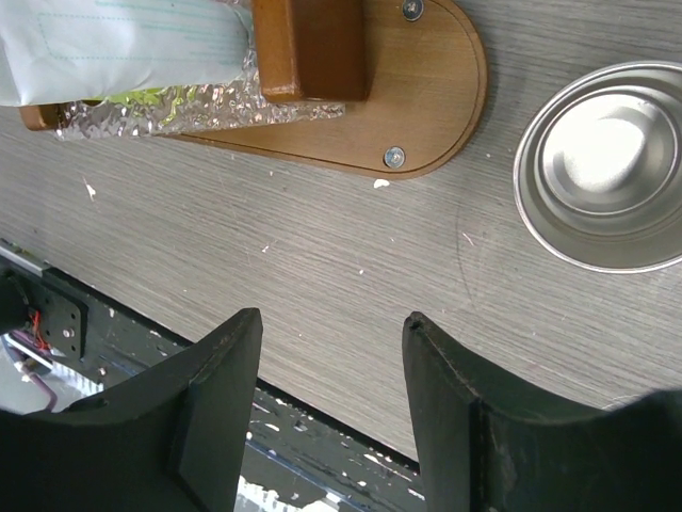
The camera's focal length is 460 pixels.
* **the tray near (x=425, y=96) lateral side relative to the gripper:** right
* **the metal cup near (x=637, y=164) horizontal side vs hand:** right
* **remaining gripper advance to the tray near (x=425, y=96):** 14.3 cm
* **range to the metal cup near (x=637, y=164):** 23.4 cm
